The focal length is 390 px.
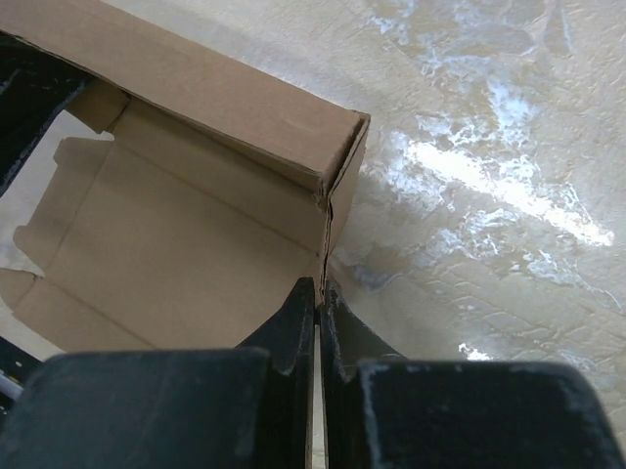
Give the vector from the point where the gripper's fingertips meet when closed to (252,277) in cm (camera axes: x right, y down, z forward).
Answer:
(-3.2, 0.1, 4.1)

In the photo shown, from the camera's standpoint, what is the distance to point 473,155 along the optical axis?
0.579 feet

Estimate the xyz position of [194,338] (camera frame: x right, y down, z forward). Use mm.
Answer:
(-64, 49, 193)

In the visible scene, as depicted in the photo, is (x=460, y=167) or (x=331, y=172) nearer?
(x=331, y=172)

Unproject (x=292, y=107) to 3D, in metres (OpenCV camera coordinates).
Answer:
(-0.008, -0.036, 0.105)

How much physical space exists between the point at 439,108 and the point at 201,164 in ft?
0.387

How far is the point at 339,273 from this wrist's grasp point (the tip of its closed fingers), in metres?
0.046

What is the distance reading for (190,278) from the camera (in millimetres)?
194

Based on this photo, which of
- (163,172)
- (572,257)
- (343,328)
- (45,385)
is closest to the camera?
(45,385)

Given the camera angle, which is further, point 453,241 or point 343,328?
point 453,241

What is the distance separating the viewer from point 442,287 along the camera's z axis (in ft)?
0.606

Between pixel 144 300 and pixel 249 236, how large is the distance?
6.5cm

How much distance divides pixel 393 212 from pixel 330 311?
9.2 cm

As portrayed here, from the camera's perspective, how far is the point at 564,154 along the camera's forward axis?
0.554 feet

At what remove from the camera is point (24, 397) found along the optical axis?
0.105ft

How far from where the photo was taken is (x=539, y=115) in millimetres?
169

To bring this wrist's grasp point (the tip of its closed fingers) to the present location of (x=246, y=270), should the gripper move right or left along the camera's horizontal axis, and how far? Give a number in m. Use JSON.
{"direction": "left", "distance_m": 0.035}

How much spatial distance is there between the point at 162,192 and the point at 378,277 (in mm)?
117

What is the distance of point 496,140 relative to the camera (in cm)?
17.4

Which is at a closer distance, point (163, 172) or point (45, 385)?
point (45, 385)

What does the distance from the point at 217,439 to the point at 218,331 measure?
171mm

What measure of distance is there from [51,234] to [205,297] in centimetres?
9.4

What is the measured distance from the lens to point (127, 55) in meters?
0.107

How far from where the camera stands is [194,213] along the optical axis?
0.194 metres

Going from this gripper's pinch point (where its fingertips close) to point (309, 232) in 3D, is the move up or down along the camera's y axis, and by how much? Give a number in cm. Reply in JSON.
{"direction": "up", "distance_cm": 2.2}

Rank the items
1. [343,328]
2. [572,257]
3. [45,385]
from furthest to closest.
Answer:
[572,257] → [343,328] → [45,385]

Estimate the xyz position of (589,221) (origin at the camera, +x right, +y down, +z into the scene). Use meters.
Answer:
(0.120, -0.009, 0.169)
